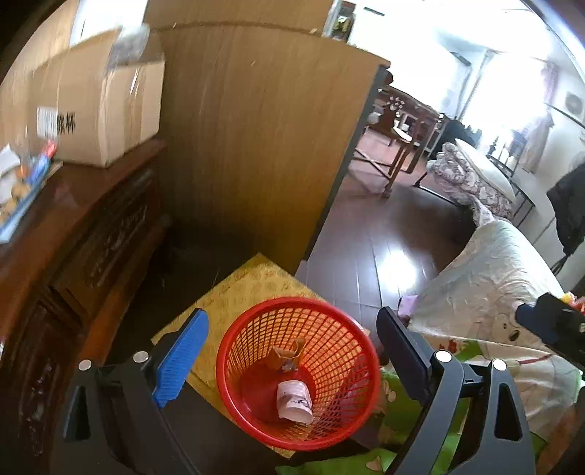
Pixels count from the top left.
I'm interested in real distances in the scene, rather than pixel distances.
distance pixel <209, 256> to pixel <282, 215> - 31.2 cm
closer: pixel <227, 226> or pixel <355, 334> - Pixel <355, 334>
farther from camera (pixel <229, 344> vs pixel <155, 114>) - Pixel <155, 114>
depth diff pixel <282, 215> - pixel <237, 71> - 24.6 cm
